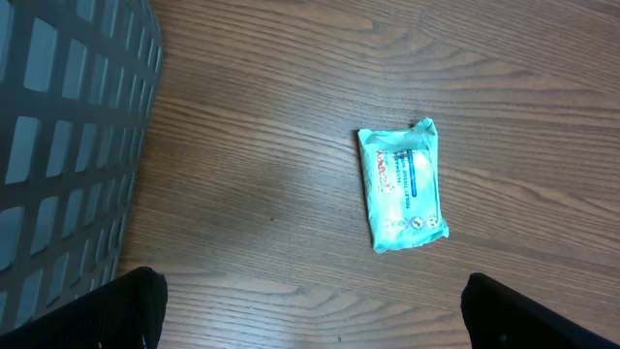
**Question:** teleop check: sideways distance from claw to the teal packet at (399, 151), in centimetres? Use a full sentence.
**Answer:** Measured left/right from the fingertips, the teal packet at (399, 151) sits 8.7 cm to the right.

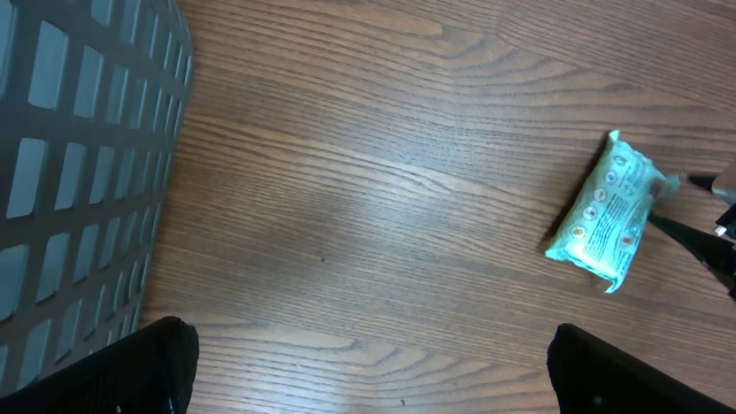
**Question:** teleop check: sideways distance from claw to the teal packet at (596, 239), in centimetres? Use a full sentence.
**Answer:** Measured left/right from the fingertips, the teal packet at (596, 239) sits 19.6 cm to the right.

